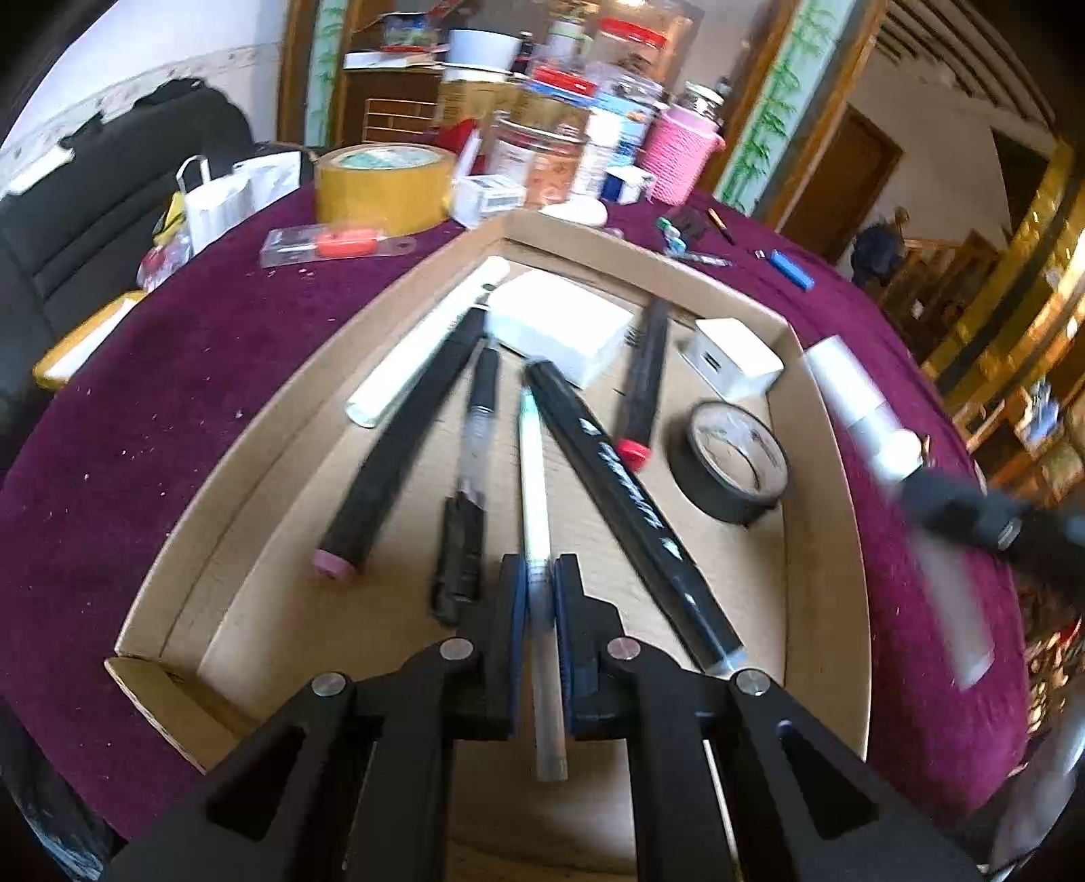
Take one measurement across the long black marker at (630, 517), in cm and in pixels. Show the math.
Physical span ≈ 1.8 cm
Endpoints: (610, 530), (654, 503)
Apparent span = sqrt((654 - 610)^2 + (530 - 503)^2) = 52 px
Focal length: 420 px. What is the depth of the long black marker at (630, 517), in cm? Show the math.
Depth = focal length * physical span / apparent span = 420 * 1.8 / 52 = 14.5 cm
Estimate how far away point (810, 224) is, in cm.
357.1
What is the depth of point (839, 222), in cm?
339.7
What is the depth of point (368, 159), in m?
0.254
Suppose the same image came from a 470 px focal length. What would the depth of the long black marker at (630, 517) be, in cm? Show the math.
Depth = focal length * physical span / apparent span = 470 * 1.8 / 52 = 16.3 cm
